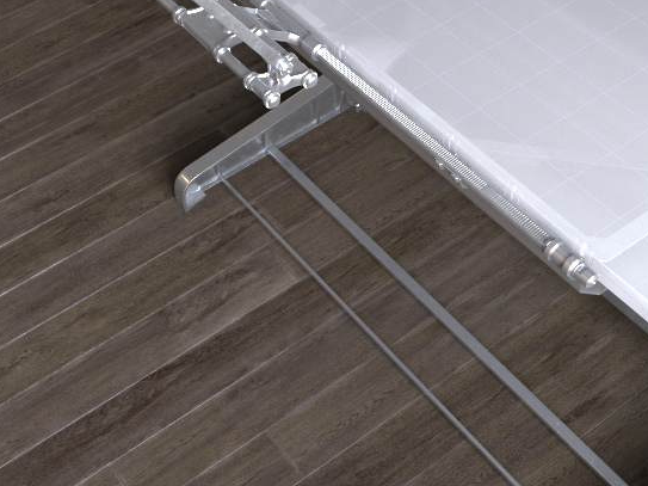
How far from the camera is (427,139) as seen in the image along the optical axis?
1.06m

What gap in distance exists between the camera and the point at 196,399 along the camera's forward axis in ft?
5.91

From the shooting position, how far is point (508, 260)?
195 cm

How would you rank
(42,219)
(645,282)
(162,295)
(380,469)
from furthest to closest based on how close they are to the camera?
(42,219) → (162,295) → (380,469) → (645,282)

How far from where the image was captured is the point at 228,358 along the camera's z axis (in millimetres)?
1850

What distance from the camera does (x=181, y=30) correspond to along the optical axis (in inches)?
95.7

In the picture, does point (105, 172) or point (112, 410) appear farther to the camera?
point (105, 172)

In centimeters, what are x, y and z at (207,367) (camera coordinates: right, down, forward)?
(-20, 22, 184)

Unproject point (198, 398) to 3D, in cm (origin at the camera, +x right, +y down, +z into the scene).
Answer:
(-21, 27, 180)

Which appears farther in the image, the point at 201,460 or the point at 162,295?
the point at 162,295

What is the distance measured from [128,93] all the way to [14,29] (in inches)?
15.3

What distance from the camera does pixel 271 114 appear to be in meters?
2.09

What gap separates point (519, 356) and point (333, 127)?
0.66 m

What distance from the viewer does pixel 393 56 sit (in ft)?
3.75

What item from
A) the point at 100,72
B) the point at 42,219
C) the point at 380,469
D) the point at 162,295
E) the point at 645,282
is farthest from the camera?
the point at 100,72

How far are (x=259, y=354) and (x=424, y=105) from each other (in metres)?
0.86

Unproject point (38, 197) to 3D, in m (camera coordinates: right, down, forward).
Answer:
(-0.58, -0.09, 2.13)

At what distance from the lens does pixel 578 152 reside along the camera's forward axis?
1038mm

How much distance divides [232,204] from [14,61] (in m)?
0.70

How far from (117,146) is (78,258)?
0.98ft

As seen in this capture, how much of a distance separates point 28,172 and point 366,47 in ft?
3.99

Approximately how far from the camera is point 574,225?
98cm

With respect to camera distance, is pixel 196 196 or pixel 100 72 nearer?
pixel 196 196
